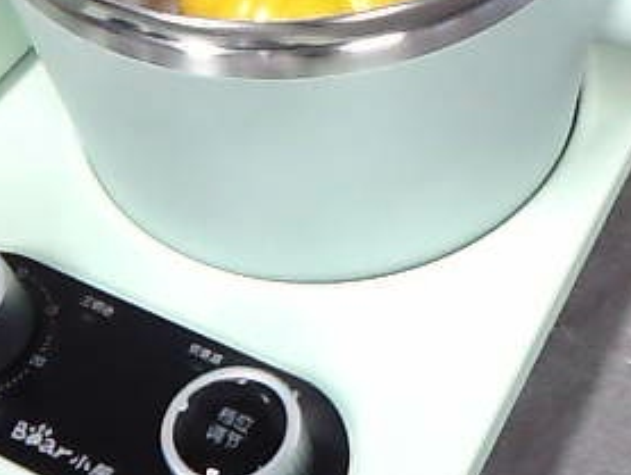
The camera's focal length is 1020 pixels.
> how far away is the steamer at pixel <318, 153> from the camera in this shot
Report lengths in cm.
23.8cm
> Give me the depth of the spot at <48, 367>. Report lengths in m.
0.273m
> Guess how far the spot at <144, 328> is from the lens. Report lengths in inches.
10.9in
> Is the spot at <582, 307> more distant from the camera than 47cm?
No
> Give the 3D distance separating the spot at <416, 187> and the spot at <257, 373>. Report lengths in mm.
60mm
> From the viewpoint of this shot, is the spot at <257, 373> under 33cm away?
Yes
